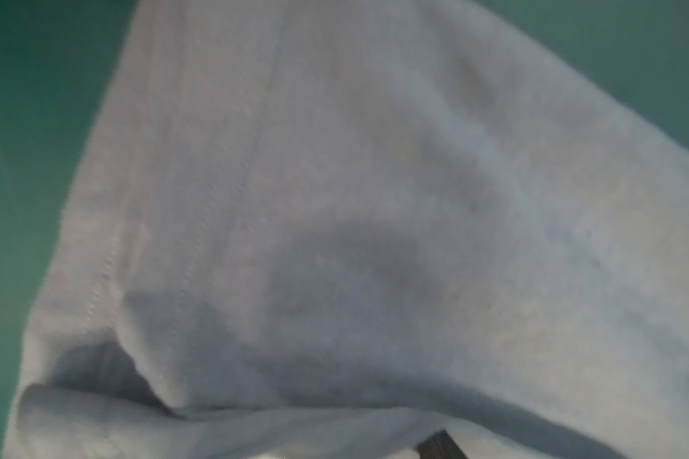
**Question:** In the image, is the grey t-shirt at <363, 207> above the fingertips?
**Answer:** yes

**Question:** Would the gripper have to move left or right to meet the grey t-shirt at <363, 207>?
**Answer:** right

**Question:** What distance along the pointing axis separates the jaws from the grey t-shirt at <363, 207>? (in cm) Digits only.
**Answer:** 2.8

